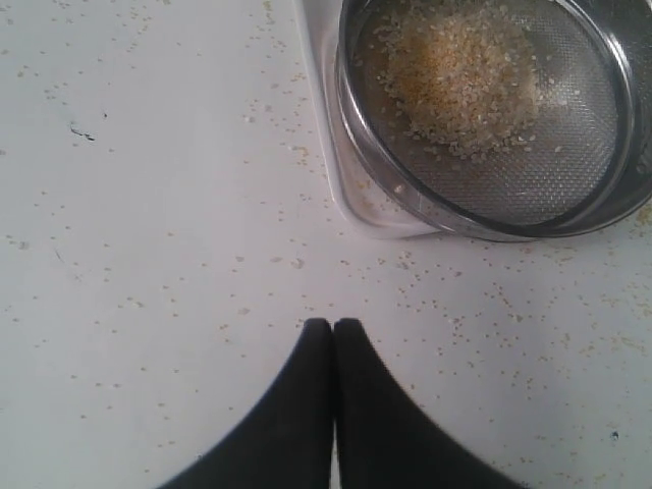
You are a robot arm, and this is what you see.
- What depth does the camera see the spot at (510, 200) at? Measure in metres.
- approximately 0.308 m
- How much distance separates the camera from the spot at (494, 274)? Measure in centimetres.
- approximately 30.9 cm
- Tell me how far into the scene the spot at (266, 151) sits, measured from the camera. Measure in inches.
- approximately 11.8 in
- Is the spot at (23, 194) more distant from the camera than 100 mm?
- yes
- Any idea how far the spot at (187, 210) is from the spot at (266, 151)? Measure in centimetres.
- approximately 5.8 cm
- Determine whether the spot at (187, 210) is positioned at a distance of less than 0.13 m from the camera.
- no
